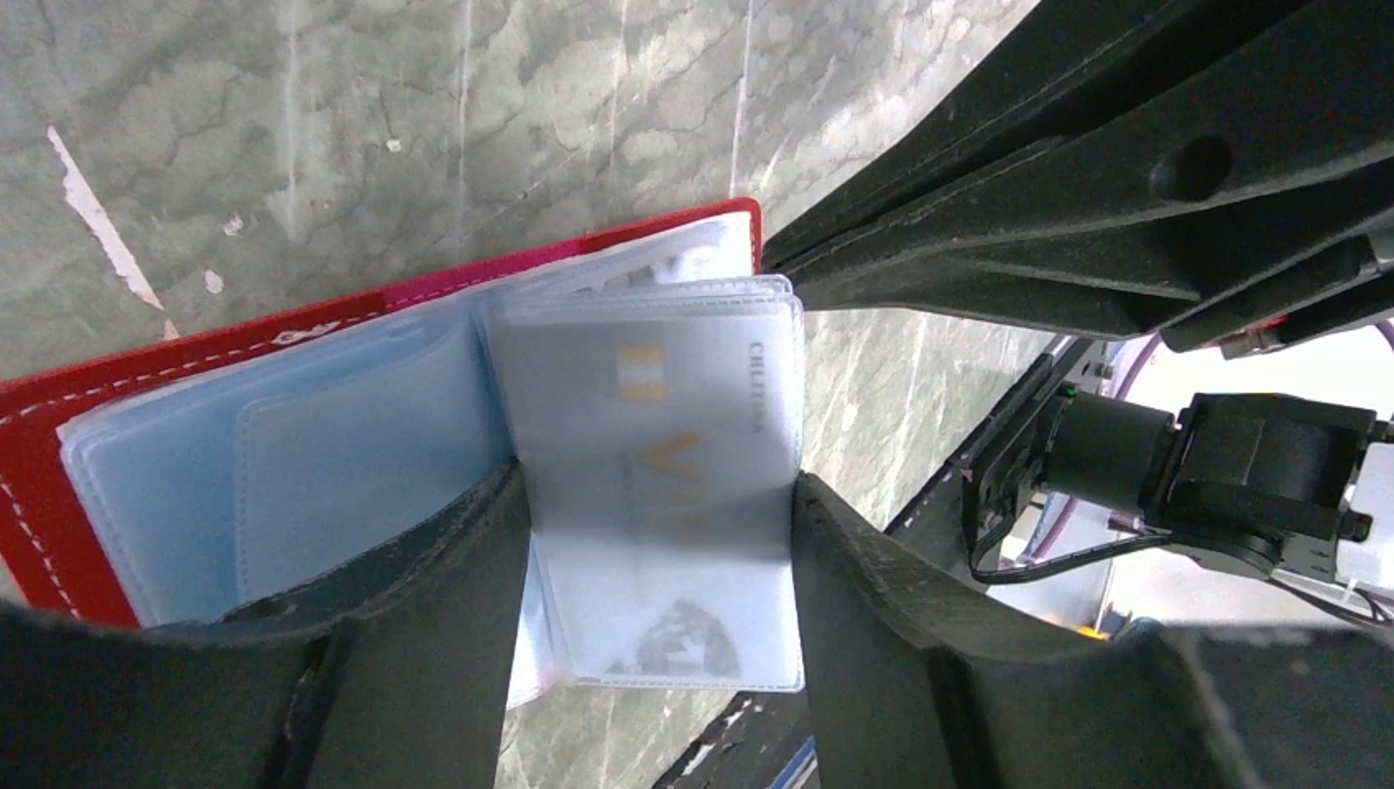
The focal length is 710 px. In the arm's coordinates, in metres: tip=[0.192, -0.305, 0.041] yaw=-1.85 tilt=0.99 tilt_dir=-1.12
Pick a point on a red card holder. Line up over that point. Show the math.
Red card holder: pixel (50, 549)
Going straight down, the gripper lands at: (666, 482)
Gap right in the picture ≈ -0.094 m
Gap up in the picture ≈ 0.009 m, ignoring height (the point only appears below the landing spot because of the viewpoint)
Picture right, in the arm's axes = (cos(yaw), sin(yaw)) = (cos(-1.85), sin(-1.85)) = (-0.276, -0.961)
Picture up, in the arm's axes = (-sin(yaw), cos(yaw)) = (0.961, -0.276)
Move = gap right × picture right + gap up × picture up = -0.094 × (-0.276, -0.961) + 0.009 × (0.961, -0.276) = (0.035, 0.088) m
Target = tip + move = (0.192, -0.305) + (0.035, 0.088) = (0.227, -0.217) m
Length of the move = √(0.035² + 0.088²) = 0.095 m
Lined up to begin with (within 0.02 m)? 0.095 ≥ 0.02, so no
